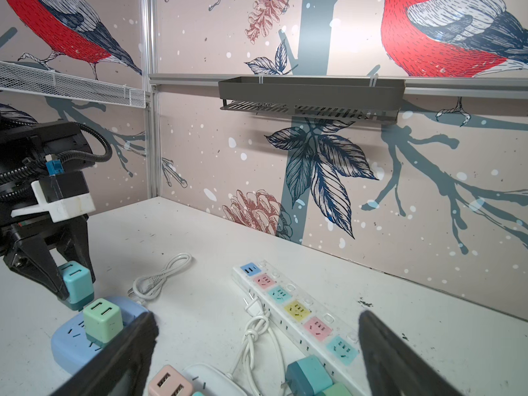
> When the green plug at column 100, row 314 and the power strip are slid together sideways, which edge of the power strip makes contact, right or left?
left
> If someone behind the camera can't find the power strip, should I say check to the left or right of the teal plug at column 76, row 274?
right
> Cropping away the lower part of the picture bit by bit, which of the power strip or the teal plug at column 76, row 274 is the last to remain?
the teal plug
> If the teal plug at column 76, row 274 switched sides relative to the gripper, would it end up on the camera's right?
yes
